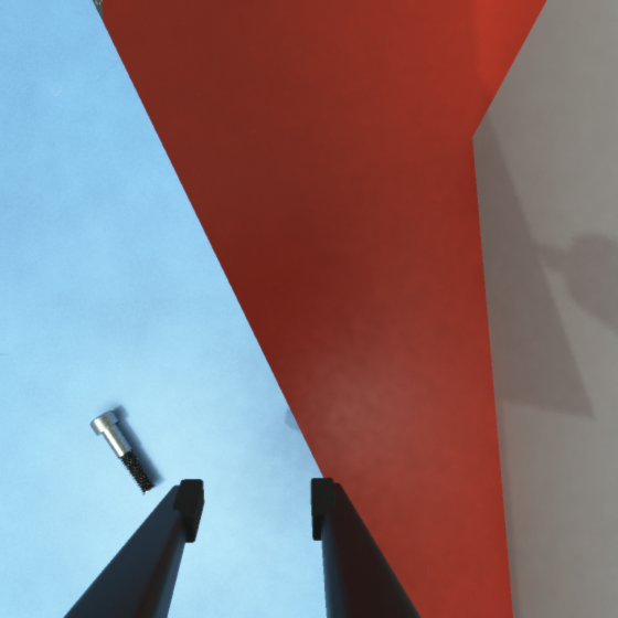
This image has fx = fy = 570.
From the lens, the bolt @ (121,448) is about 20 cm away.
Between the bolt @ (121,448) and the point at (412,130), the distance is 103 cm.
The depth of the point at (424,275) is 110 cm.
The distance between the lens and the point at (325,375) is 112 cm.
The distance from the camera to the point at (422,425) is 109 cm.
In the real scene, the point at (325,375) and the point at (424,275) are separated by 28 cm, point to point.
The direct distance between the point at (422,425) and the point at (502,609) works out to 37 cm.
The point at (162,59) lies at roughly 117 cm from the camera.
